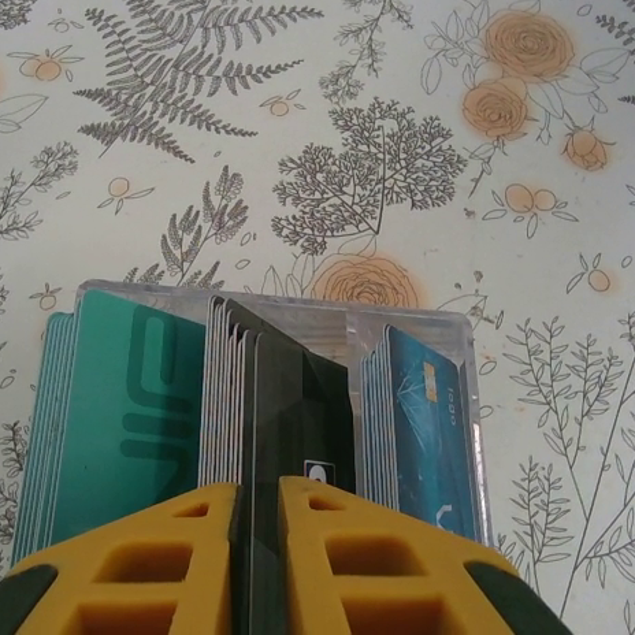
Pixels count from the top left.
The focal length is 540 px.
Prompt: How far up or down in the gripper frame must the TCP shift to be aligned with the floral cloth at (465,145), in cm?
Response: Move the gripper 3.7 cm up.

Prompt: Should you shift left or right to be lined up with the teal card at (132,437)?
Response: Confirmed: left.

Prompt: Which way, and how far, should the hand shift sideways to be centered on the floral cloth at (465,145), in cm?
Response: Probably 8.5 cm right.

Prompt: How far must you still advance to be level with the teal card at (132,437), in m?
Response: Close to 0.025 m.

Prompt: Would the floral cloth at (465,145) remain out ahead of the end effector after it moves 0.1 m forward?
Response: Yes.

